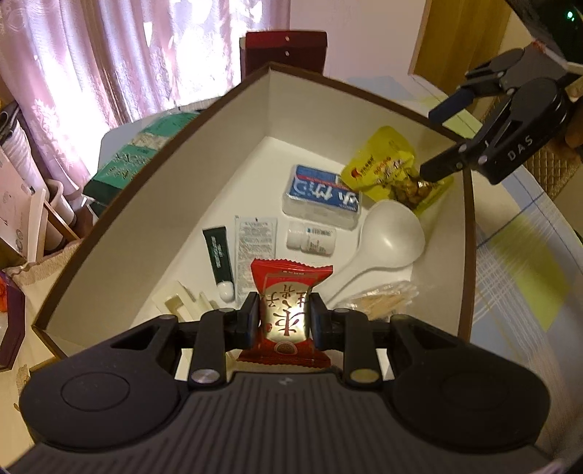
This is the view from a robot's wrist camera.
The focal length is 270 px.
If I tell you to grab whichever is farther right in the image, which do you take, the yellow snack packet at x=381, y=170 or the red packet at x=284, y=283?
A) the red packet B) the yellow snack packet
B)
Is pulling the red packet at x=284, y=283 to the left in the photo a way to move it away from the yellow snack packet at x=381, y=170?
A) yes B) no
A)
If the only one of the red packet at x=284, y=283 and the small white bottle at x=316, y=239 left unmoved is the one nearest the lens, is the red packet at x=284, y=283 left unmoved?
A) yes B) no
A)
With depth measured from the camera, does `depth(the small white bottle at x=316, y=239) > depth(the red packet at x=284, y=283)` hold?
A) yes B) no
A)
